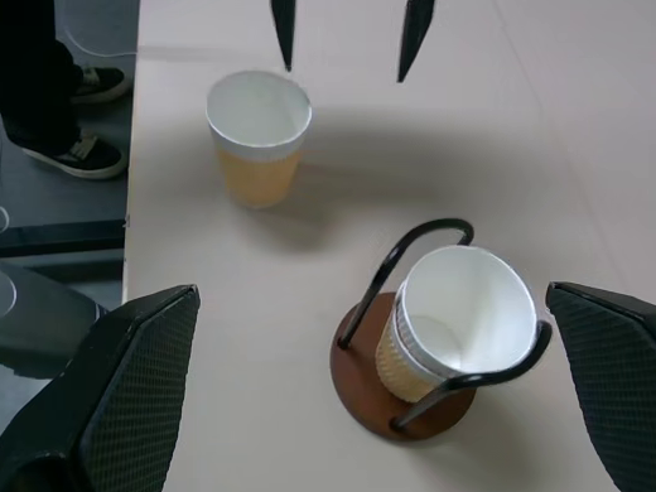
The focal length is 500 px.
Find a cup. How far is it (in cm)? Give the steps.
Pixel: (259, 112)
Edges: (233, 196), (270, 73)
Size in the image = √((270 - 233)² + (196 - 73)²) = 128 px
True size ≈ 9.3 cm
Distance from the camera = focal length × true size / size in the image = 500 × 9.3 / 128 = 36.3 cm
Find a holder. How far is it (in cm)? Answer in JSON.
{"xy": [391, 418], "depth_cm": 31.3}
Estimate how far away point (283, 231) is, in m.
0.392
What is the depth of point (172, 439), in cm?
8.5
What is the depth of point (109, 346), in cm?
7.2
